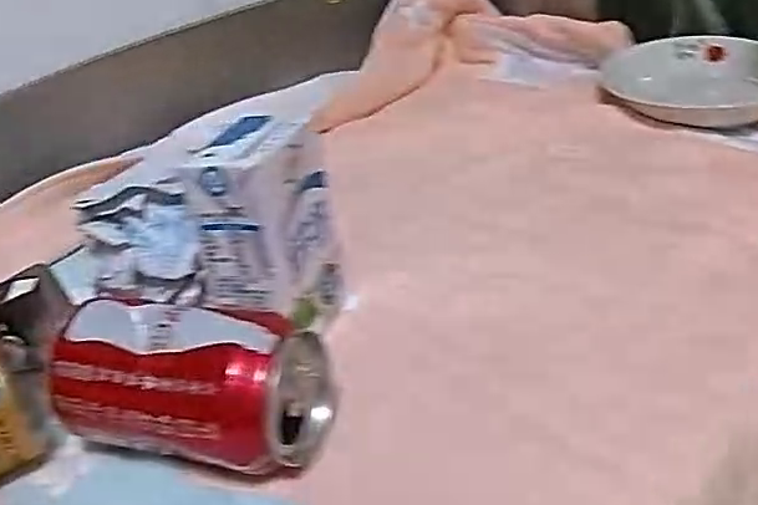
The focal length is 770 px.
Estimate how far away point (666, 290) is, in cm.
36.3
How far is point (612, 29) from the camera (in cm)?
64.8
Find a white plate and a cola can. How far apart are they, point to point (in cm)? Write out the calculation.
White plate: pixel (677, 78), depth ≈ 58.8 cm
Cola can: pixel (187, 381), depth ≈ 28.1 cm
Difference across the image ≈ 42.0 cm
Depth difference = 58.8 − 28.1 = 30.7 cm
Straight-line distance = √(difference across the image² + depth difference²) = √(42.0² + 30.7²) = 52.0 cm
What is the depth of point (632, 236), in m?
0.410
